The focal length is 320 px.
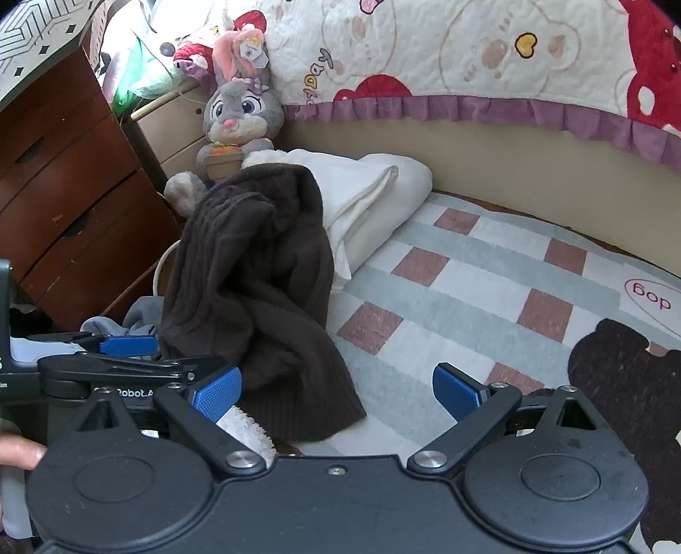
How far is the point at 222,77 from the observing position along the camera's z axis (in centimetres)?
68.1

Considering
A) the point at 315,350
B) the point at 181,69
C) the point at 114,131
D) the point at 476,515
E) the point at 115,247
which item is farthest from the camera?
the point at 181,69

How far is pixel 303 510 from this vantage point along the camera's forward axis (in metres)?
0.04

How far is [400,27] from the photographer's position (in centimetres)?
41.5

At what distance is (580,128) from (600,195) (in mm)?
119

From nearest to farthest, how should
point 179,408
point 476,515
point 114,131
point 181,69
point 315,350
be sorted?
point 476,515 < point 179,408 < point 315,350 < point 114,131 < point 181,69

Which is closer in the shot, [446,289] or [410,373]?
[410,373]

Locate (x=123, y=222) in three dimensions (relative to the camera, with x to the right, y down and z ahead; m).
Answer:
(-0.439, -0.146, 0.509)

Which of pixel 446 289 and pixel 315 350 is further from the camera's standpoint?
pixel 446 289

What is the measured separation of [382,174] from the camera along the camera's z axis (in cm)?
49.4

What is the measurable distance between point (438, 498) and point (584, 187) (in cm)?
56.1

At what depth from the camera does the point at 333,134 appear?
2.415 ft

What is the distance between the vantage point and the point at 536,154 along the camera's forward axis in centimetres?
42.7

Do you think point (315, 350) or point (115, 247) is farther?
point (115, 247)

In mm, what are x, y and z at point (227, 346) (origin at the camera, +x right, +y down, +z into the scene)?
(-129, 56, 337)

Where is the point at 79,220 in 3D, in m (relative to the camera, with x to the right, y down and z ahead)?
(-0.496, -0.143, 0.430)

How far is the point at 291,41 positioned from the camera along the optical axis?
58.0 centimetres

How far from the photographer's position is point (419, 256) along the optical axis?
0.51 metres

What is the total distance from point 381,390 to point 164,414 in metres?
0.32

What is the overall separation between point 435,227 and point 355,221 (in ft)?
0.56

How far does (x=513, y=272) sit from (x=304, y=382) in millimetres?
340

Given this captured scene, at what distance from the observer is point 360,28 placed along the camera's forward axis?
464mm

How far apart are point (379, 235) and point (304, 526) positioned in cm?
49.9
